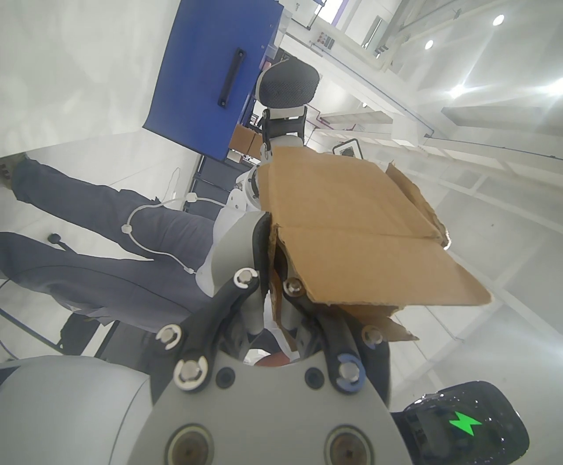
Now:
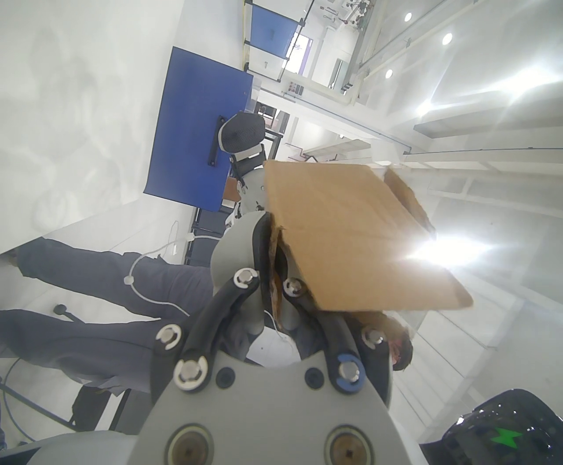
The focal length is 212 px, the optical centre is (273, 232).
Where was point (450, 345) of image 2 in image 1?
[421, 330]
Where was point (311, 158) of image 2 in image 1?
[328, 125]
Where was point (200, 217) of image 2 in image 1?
[203, 166]
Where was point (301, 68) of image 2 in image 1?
[335, 19]
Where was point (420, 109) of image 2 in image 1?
[453, 91]
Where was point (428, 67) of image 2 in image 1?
[471, 46]
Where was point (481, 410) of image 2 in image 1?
[442, 394]
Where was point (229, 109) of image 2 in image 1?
[251, 42]
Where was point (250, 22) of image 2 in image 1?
out of view
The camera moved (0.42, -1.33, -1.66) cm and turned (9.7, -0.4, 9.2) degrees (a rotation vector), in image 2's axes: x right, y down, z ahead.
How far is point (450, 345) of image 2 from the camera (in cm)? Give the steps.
Same point in image 1: (421, 330)
Lens distortion: too large to triangulate
Estimated depth ≈ 421.2 cm
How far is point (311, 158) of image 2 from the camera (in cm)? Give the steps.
Same point in image 1: (328, 125)
Lens distortion: small
Corrected for the turn = (328, 125) rotated by (-9.7, 0.4, -9.2) degrees = (312, 160)
Parallax in y = 160 - 158 = 2 px, too small to triangulate
Estimated depth ≈ 761.6 cm
